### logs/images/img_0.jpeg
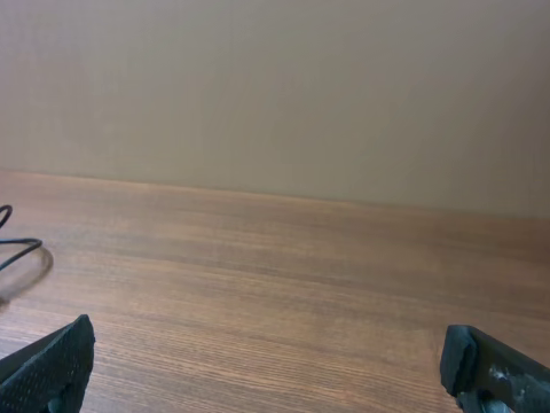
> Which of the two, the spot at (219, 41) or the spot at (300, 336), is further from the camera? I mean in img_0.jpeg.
spot at (219, 41)
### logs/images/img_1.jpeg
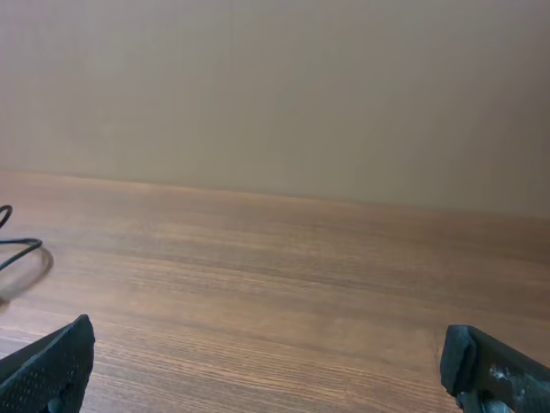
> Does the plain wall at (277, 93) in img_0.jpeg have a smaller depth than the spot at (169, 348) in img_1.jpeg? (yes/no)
No
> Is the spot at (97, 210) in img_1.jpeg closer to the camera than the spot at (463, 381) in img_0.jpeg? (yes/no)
No
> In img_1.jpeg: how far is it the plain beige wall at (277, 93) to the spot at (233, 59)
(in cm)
9
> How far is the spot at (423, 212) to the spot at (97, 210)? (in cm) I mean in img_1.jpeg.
51
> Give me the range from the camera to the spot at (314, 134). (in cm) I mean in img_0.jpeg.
60
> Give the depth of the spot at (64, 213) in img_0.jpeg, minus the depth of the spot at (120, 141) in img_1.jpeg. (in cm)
-10
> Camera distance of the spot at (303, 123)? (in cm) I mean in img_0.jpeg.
59
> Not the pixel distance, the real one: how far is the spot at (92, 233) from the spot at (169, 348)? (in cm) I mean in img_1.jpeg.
26
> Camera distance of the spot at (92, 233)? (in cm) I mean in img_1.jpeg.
52
